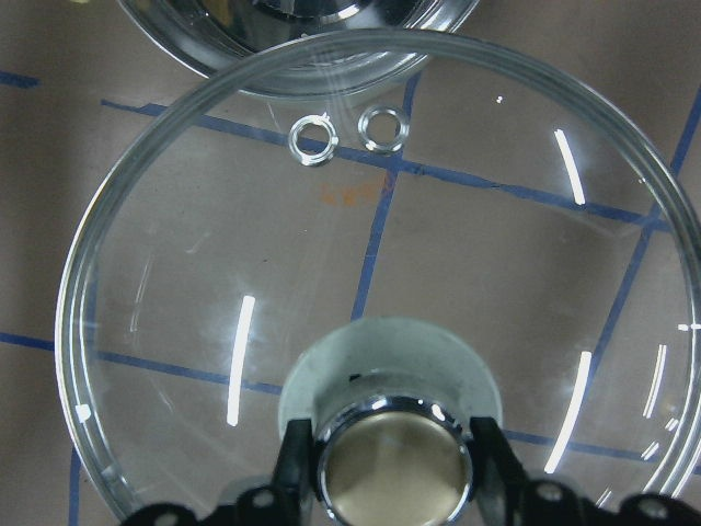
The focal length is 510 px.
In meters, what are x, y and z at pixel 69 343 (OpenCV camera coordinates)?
(-0.105, 0.031, 0.184)

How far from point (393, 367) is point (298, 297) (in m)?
0.319

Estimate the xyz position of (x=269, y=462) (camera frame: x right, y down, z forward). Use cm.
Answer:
(-7.7, 18.0, 44.8)

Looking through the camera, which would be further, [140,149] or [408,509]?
[140,149]

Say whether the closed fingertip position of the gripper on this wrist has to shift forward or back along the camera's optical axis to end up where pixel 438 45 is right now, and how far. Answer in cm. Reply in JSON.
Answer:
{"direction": "forward", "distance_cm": 2.5}

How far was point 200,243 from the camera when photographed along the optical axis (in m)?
0.453

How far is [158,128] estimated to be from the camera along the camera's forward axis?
18.3 centimetres

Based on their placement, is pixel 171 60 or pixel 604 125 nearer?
pixel 604 125

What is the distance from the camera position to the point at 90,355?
7.45 inches

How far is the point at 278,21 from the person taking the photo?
1.209 ft

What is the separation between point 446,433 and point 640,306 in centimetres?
41.4

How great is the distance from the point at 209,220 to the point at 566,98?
0.335 meters

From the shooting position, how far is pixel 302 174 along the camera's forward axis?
43.7cm

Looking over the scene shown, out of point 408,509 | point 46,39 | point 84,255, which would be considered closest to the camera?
point 408,509

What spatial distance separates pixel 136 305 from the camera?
0.453 metres

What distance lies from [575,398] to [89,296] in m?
0.463

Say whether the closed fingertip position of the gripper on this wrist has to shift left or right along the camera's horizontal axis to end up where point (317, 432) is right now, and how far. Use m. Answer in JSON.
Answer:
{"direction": "left", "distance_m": 0.022}

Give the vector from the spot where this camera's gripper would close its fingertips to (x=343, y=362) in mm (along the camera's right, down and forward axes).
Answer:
(-15, -28, 0)

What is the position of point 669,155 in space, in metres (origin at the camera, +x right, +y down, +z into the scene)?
(0.268, -0.090, 0.433)

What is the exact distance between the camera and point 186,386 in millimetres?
445

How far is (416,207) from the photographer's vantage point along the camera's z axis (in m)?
0.446

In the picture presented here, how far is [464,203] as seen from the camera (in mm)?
444

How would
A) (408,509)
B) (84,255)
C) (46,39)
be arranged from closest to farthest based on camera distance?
1. (408,509)
2. (84,255)
3. (46,39)

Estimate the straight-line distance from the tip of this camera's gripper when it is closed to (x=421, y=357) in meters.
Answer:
0.031

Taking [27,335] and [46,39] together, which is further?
[27,335]

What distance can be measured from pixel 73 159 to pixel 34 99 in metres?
0.056

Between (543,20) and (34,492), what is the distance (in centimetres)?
67.0
